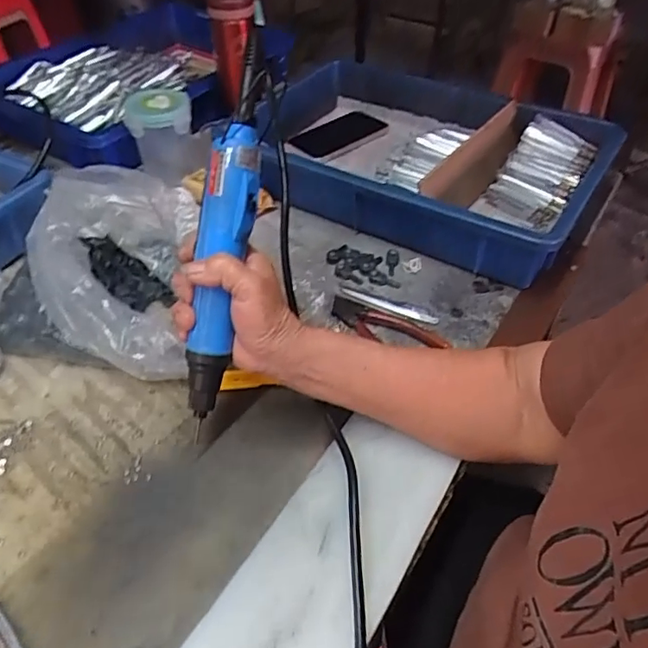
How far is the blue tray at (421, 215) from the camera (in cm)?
67.7
